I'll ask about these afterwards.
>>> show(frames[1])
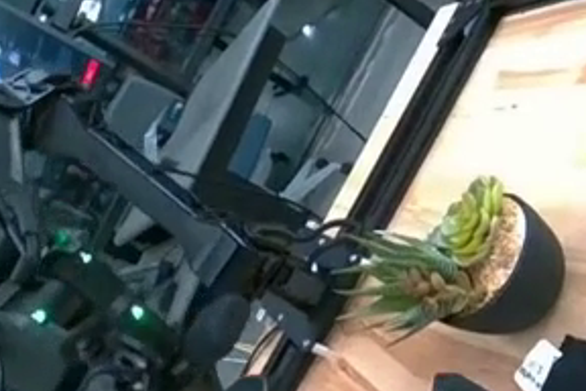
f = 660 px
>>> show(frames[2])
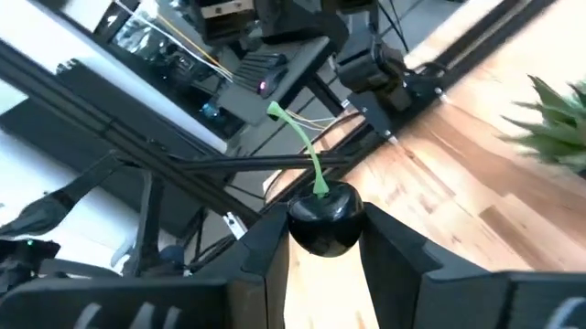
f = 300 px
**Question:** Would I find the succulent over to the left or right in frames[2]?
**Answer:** right

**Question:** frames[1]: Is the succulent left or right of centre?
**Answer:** right

